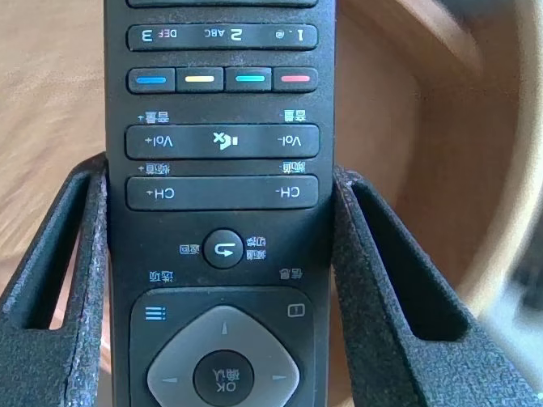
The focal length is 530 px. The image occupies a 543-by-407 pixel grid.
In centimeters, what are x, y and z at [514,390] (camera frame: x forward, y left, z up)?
(7.7, -3.1, -2.5)

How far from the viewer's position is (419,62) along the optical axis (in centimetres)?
35.2

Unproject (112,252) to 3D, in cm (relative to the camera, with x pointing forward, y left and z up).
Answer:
(10.9, 3.4, -1.1)

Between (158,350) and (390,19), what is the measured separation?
0.27 m

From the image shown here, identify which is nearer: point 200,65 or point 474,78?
point 200,65

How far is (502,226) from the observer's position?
0.30 meters

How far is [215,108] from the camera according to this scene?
0.11 meters

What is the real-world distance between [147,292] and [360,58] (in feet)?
0.91

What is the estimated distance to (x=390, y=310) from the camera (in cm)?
8.7

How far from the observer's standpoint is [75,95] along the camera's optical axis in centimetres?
23.5

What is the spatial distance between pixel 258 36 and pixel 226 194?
0.110ft

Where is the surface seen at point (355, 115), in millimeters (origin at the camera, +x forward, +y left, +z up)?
(357, -52, 57)

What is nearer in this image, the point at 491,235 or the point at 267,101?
the point at 267,101

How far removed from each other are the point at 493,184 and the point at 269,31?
241mm

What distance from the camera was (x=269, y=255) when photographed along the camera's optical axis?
0.11m

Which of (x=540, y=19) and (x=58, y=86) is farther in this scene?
(x=540, y=19)

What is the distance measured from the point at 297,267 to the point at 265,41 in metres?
0.05

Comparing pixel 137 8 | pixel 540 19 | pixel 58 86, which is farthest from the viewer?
pixel 540 19

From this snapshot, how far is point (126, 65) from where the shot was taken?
0.352 ft

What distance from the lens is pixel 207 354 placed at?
0.366 feet

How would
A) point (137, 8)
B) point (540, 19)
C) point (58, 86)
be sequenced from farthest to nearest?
point (540, 19) > point (58, 86) > point (137, 8)

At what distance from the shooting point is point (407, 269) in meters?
0.10

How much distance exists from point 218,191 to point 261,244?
1.5cm
